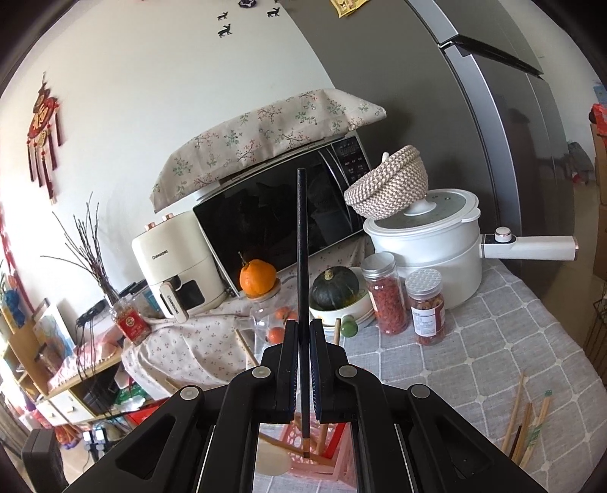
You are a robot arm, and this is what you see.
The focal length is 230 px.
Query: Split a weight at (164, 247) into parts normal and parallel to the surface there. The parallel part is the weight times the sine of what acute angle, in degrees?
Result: about 86 deg
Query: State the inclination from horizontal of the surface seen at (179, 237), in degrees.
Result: about 89 deg
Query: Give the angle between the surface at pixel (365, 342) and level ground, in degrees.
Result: about 0 deg
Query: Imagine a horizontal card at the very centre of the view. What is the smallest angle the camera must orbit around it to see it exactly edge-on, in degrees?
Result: about 18 deg
